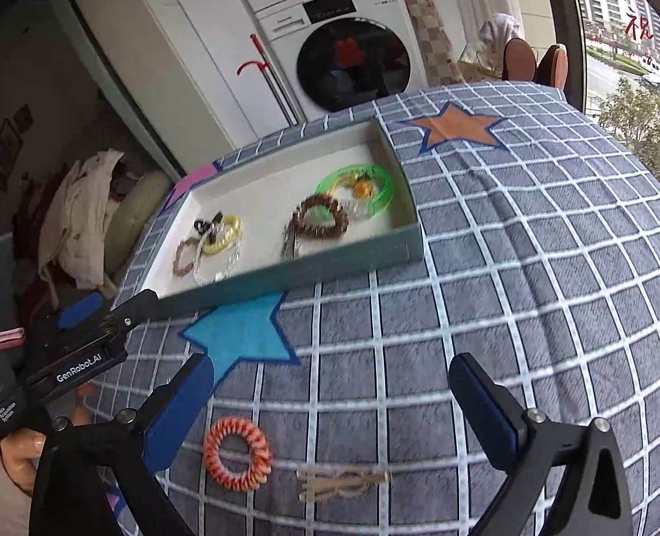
What is the depth value of the point at (309, 473)? Measure in millimeters. Answer in JSON.
Answer: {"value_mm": 133}
closer to camera: the point at (249, 164) or the point at (320, 426)? Answer in JSON.
Answer: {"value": "point at (320, 426)"}
The point at (138, 179) is how far from the camera? Measure in millimeters. Answer in JSON.
Answer: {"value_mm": 1021}
I'd like to know the distance between the point at (249, 164) and the checked fleece cloth at pixel (542, 284). Measure in millimeters. Answer in JSON.
Answer: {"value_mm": 364}
Camera distance of the point at (314, 426)? Measure in millimeters. Answer in JSON.
Answer: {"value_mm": 151}
Of the point at (431, 379) and the point at (194, 92), which sits deeper in the scene? Answer in JSON.
Answer: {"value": "point at (194, 92)"}
Depth reading at the checked fleece cloth at pixel (542, 284)? Measure in millimeters. Answer in JSON.
Answer: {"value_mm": 149}
